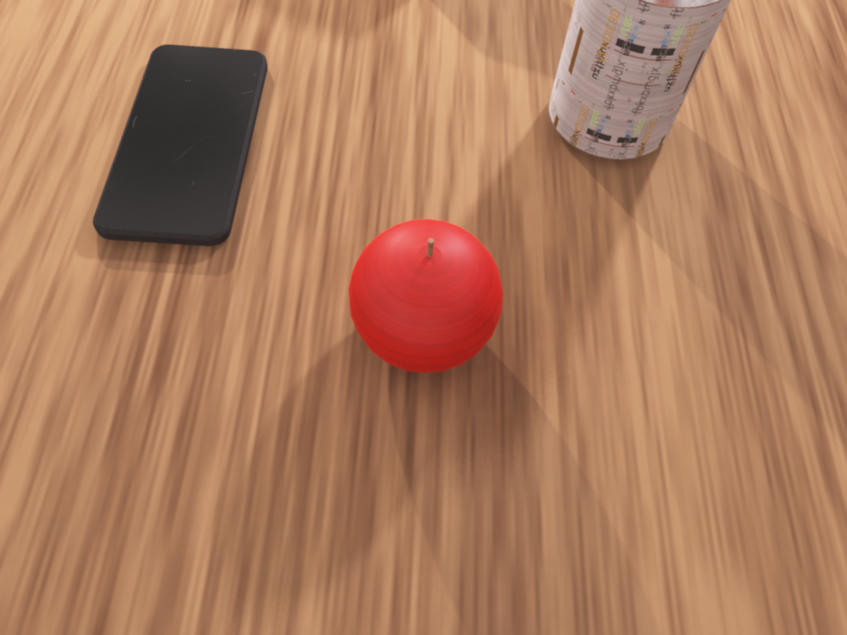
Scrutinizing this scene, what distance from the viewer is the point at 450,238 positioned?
31.6 centimetres

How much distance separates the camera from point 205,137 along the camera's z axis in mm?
412

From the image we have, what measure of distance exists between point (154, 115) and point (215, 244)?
0.097m

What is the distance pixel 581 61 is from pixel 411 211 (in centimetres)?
12.0

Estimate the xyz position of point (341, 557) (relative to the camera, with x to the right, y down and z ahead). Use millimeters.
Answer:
(-35, 101, 307)

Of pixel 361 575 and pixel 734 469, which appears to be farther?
pixel 734 469

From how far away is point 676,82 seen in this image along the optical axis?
380mm

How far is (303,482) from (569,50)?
10.42 inches

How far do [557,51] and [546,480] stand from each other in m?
0.291

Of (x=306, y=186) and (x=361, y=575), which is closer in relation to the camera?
(x=361, y=575)

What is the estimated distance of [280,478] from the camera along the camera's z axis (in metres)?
0.323

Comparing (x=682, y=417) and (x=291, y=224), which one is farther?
(x=291, y=224)

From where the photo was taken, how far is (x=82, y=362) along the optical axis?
347mm

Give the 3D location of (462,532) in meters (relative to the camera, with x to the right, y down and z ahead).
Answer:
(0.017, 0.093, 0.315)

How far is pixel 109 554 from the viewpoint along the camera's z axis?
303 mm

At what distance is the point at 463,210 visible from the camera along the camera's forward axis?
0.405 meters

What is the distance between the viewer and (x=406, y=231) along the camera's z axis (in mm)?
319
